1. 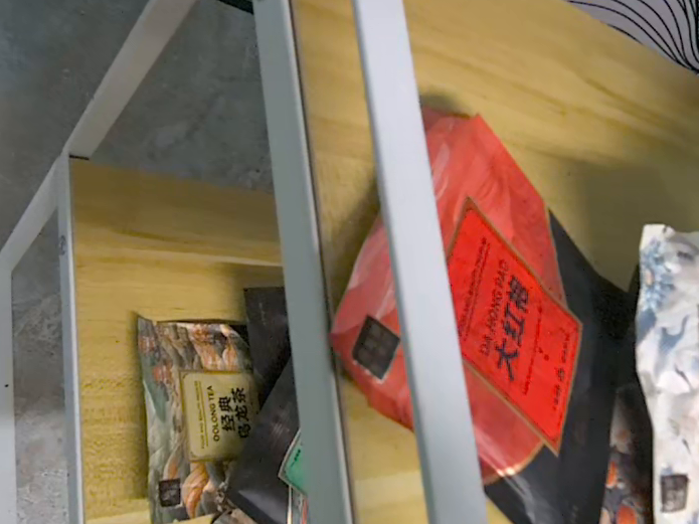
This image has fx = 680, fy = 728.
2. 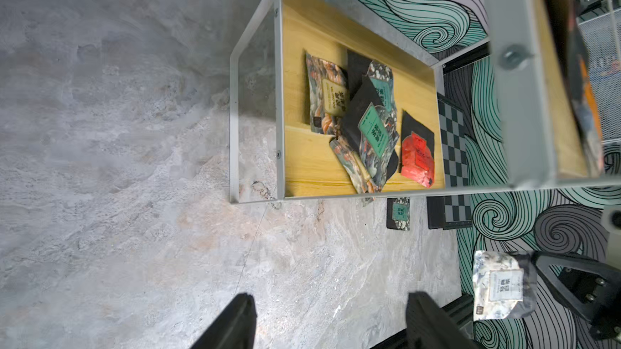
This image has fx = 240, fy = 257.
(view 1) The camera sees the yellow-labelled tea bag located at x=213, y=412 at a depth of 29.1 centimeters.
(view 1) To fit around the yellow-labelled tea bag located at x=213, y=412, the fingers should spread 4.6 centimeters.
